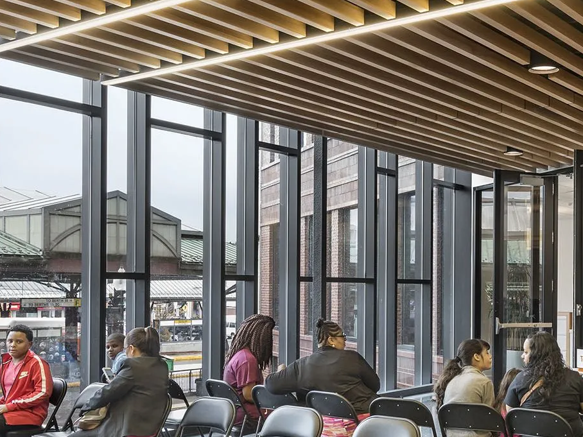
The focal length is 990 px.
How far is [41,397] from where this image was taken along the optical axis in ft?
24.6

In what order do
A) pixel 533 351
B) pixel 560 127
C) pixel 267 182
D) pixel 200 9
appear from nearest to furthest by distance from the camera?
pixel 200 9 → pixel 533 351 → pixel 560 127 → pixel 267 182

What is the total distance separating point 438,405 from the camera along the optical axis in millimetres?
6529

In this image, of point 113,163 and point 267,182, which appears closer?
point 113,163

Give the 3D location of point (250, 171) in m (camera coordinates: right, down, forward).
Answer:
(-0.43, -0.52, 11.06)

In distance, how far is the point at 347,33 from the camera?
553 centimetres

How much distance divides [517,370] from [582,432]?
854 mm

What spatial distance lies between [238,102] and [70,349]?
2.77m

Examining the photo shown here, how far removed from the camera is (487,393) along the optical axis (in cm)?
657

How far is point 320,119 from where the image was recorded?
855cm

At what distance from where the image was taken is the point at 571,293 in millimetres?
10747

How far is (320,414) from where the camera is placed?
670cm

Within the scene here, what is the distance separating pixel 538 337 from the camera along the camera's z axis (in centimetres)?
663

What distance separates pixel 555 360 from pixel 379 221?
636 cm

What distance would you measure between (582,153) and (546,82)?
3866 mm

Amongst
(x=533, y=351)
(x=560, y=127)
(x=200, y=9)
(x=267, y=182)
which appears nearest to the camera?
(x=200, y=9)

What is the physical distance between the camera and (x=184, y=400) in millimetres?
8216

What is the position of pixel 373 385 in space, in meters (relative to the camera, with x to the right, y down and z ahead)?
(0.61, 1.22, 7.32)

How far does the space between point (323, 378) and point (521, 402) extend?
147 cm

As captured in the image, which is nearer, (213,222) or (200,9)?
(200,9)

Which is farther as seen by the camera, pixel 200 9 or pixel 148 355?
pixel 148 355

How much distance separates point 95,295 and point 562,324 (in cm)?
547

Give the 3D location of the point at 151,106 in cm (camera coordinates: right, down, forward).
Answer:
(-130, -107, 960)
